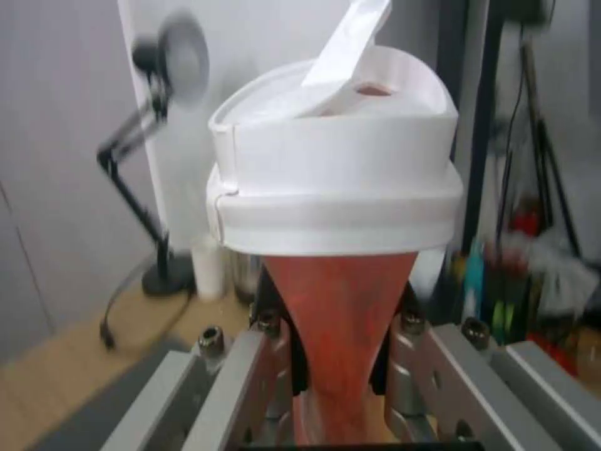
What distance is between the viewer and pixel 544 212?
195.2 cm

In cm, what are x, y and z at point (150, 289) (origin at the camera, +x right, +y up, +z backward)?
(-36.4, -11.2, -73.1)

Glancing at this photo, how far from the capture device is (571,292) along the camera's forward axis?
1.38 m

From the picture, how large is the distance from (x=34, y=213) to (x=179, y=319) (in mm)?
643

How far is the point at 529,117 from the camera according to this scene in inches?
77.08

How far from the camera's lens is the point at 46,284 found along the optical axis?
0.98 m

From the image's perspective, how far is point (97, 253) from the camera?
104.6cm

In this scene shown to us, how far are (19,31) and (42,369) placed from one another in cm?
66.7

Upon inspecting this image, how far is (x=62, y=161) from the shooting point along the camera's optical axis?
0.94 metres

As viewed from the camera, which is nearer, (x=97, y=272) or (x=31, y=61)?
(x=31, y=61)

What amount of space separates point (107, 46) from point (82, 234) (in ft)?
1.52

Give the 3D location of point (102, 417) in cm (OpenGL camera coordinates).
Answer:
(-31.6, -22.7, -48.0)

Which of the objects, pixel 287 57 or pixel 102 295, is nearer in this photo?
pixel 287 57

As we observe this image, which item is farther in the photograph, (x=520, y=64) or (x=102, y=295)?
(x=520, y=64)

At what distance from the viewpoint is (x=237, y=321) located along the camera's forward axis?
2.096 feet

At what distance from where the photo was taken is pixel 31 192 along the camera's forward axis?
2.992 ft

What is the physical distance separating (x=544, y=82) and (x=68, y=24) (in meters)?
2.46

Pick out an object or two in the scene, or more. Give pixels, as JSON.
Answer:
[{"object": "broad white lid", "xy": [335, 181]}]
